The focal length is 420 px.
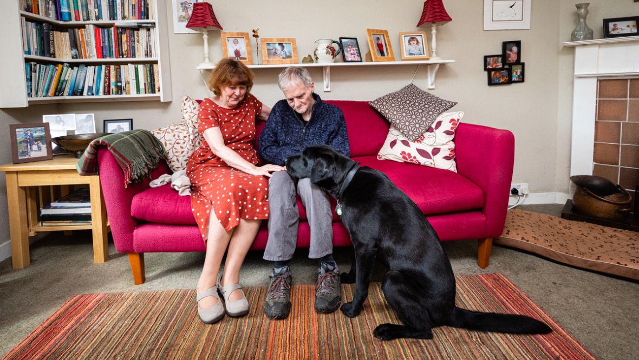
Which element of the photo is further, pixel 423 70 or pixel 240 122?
pixel 423 70

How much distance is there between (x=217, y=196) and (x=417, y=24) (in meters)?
1.98

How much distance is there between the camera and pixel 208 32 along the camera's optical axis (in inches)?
113

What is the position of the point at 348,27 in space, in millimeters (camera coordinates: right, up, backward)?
(201, 1061, -2928)

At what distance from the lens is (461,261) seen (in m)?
2.20

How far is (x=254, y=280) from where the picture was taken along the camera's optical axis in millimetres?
2008

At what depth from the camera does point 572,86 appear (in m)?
3.12

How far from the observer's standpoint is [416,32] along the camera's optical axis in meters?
2.90

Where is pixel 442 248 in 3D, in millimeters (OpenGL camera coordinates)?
(420, -237, -1447)

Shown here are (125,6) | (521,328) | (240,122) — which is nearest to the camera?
(521,328)

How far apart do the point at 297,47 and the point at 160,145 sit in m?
1.23

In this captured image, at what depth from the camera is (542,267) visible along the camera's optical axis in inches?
83.2

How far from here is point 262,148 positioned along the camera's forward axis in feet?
7.10

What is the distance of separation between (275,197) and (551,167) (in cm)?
248

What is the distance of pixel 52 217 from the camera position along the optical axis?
7.78ft

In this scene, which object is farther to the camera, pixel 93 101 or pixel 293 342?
pixel 93 101

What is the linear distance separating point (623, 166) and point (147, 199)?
9.98ft

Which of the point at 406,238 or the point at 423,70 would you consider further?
the point at 423,70

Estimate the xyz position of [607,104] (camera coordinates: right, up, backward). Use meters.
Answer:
(2.00, 0.53, -2.94)

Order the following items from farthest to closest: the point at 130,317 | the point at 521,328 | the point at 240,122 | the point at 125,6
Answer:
1. the point at 125,6
2. the point at 240,122
3. the point at 130,317
4. the point at 521,328

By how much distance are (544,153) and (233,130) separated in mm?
2470

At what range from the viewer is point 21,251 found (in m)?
2.22

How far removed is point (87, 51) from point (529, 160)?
3.22 m
